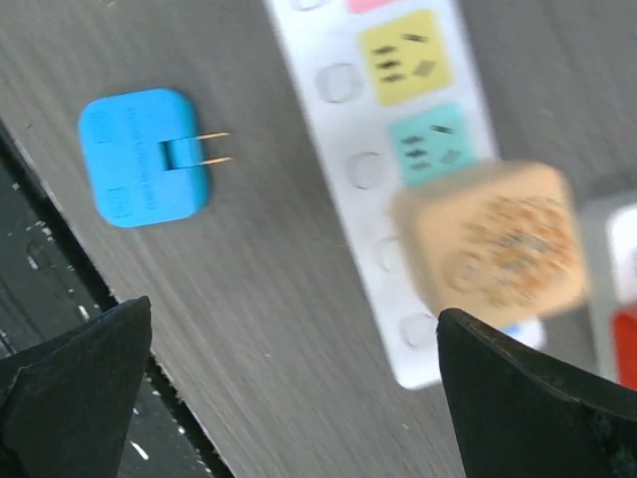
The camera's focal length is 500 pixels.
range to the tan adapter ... 17.9 cm.
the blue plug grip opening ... 5.8 cm.
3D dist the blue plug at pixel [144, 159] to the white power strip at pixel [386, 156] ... 11.9 cm.
